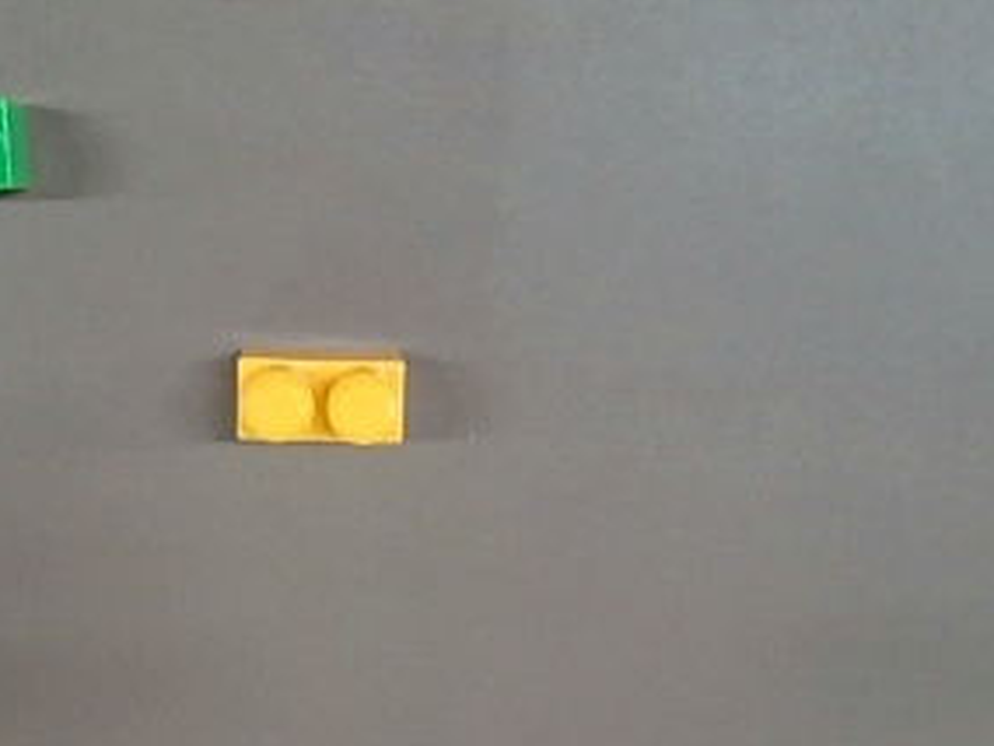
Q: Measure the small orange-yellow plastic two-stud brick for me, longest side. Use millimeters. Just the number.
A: 61
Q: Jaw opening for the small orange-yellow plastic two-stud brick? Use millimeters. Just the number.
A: 33
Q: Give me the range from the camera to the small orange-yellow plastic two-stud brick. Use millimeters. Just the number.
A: 493
